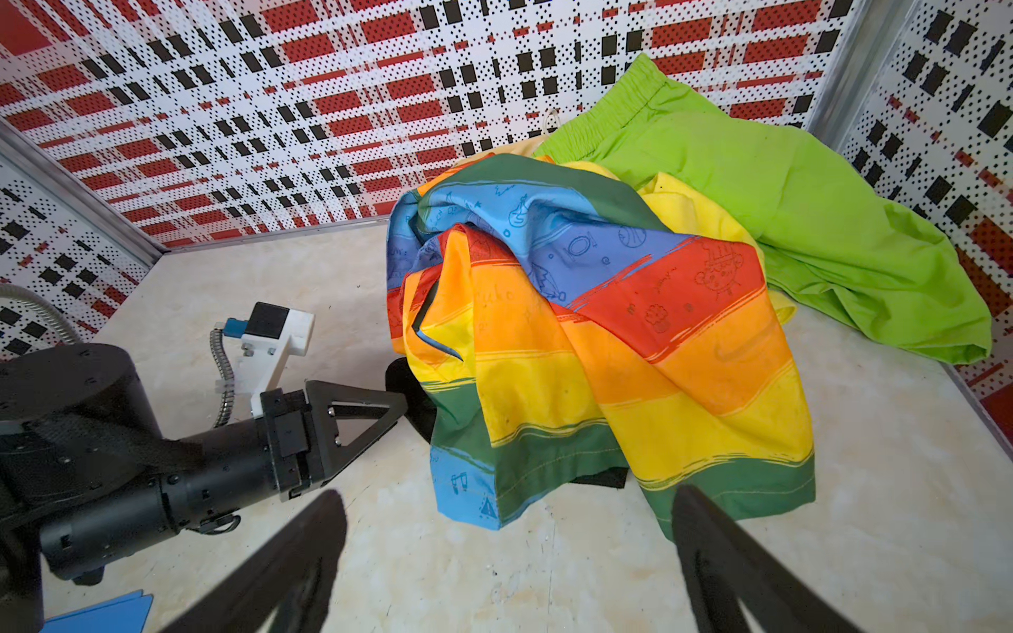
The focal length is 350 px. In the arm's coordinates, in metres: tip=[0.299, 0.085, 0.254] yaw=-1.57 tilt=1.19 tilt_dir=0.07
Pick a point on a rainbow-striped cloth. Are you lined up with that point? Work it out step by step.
Rainbow-striped cloth: at (589, 335)
Where the gripper would land if lowered vertically: (566, 592)
Error right in the image ≈ 0.038 m
Error up in the image ≈ 0.123 m
Image right, in the arm's axes = (cos(yaw), sin(yaw)) = (cos(-1.57), sin(-1.57)) = (0.001, -1.000)
Image up, in the arm's axes = (-sin(yaw), cos(yaw)) = (1.000, 0.001)
Move = error right × image right + error up × image up = 0.038 × (0.001, -1.000) + 0.123 × (1.000, 0.001) = (0.123, -0.038) m
New position = tip + move = (0.299, 0.085) + (0.123, -0.038) = (0.422, 0.047) m
Length of the move = √(0.123² + (-0.038)²) = 0.129 m
Lined up (within 0.02 m)? 0.129 ≥ 0.02, so no
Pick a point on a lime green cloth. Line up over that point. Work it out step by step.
Lime green cloth: at (860, 260)
Where the gripper would land if lowered vertically: (566, 592)
Error right in the image ≈ 0.316 m
Error up in the image ≈ 0.233 m
Image right, in the arm's axes = (cos(yaw), sin(yaw)) = (cos(-1.57), sin(-1.57)) = (0.001, -1.000)
Image up, in the arm's axes = (-sin(yaw), cos(yaw)) = (1.000, 0.001)
Move = error right × image right + error up × image up = 0.316 × (0.001, -1.000) + 0.233 × (1.000, 0.001) = (0.233, -0.316) m
New position = tip + move = (0.299, 0.085) + (0.233, -0.316) = (0.532, -0.231) m
Length of the move = √(0.233² + (-0.316)²) = 0.393 m
Lined up already (within 0.02 m)? 0.393 ≥ 0.02, so no
